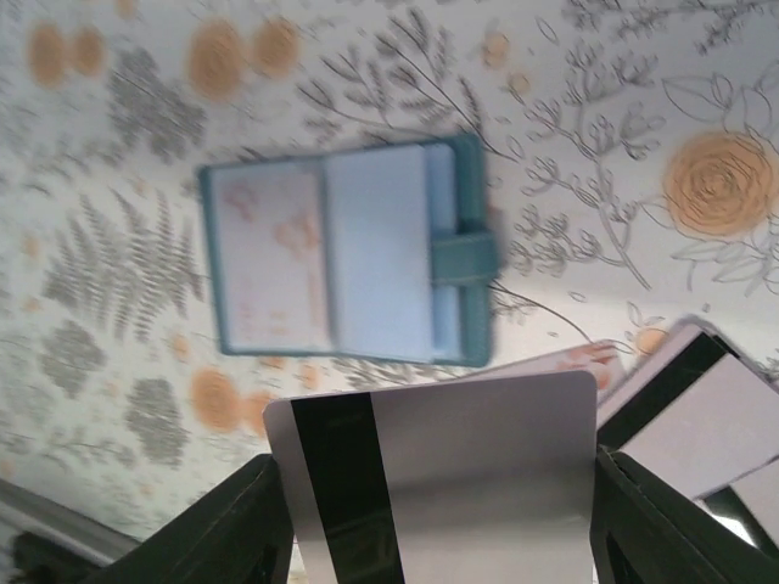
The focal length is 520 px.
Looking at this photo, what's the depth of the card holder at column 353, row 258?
24.9 centimeters.
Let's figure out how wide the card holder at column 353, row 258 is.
9.8 centimeters.
